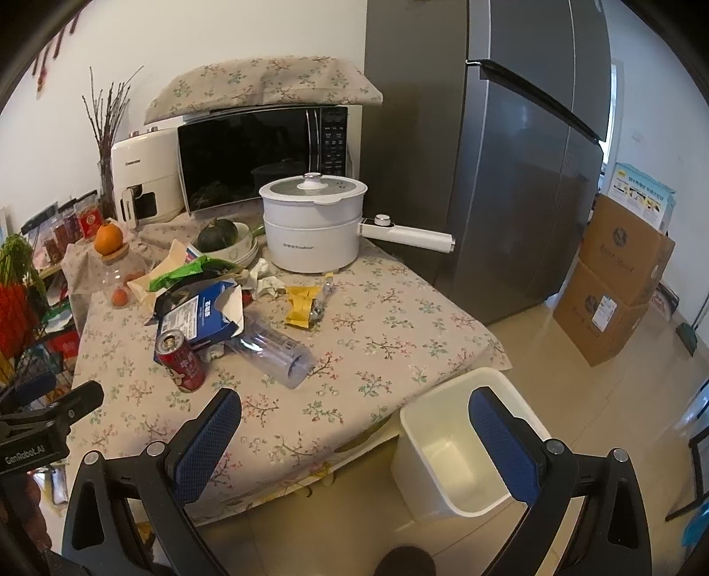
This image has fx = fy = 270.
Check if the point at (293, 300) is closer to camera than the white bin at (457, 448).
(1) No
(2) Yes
(2)
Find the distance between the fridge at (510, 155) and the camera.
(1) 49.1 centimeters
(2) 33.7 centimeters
(1)
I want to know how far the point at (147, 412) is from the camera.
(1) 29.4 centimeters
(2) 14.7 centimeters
(1)
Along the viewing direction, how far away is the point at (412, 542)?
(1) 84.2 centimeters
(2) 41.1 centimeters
(2)
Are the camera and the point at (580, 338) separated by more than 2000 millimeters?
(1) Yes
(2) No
(2)
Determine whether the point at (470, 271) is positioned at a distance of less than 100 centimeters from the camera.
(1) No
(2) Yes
(2)
